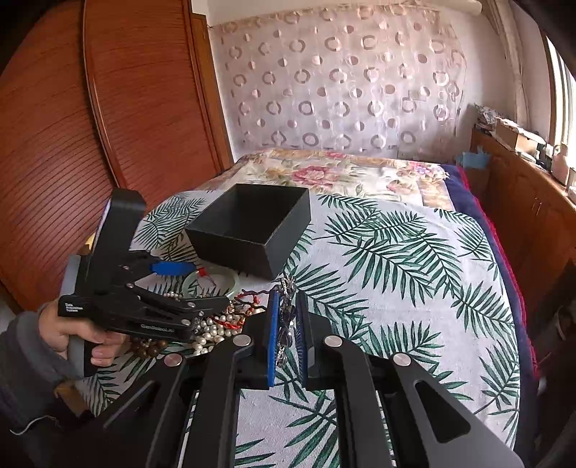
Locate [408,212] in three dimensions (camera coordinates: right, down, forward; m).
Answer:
(0.200, -0.051, 0.325)

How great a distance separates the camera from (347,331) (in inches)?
7.66

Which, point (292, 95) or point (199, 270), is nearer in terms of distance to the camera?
point (199, 270)

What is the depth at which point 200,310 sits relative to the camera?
0.184 metres

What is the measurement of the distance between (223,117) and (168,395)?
2.507 metres

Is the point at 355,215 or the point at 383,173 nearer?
the point at 355,215

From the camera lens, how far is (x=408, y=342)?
17.2 centimetres

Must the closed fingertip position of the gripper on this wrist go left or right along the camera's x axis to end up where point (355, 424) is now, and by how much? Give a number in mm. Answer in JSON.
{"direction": "right", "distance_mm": 17}

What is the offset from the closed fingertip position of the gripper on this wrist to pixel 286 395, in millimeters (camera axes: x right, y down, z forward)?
(-1, 92, 26)

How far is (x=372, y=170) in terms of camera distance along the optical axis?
3.714ft

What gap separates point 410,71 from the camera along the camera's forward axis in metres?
1.219

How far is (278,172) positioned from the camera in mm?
1231

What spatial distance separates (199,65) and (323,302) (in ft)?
4.865

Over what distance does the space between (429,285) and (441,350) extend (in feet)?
0.271

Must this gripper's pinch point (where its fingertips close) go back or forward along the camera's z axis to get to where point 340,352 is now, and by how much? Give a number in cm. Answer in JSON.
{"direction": "back", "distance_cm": 5.7}

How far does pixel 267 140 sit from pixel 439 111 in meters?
1.734

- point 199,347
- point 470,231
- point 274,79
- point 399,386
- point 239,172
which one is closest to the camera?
point 399,386

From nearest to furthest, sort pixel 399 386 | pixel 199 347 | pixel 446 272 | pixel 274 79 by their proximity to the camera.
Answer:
pixel 399 386 < pixel 199 347 < pixel 446 272 < pixel 274 79

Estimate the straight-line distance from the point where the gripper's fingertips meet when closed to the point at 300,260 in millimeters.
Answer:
151

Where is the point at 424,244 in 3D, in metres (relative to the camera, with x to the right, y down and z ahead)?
(0.190, 0.002, 0.265)

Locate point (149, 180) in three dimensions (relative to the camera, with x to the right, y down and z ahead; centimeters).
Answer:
(-67.4, -30.8, 90.7)

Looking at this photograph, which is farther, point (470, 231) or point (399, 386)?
point (470, 231)

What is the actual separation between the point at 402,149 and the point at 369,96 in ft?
1.885

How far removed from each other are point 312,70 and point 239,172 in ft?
4.241

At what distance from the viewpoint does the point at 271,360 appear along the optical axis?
0.074 metres

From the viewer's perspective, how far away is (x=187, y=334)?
0.157 m

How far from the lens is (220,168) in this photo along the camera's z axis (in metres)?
1.422
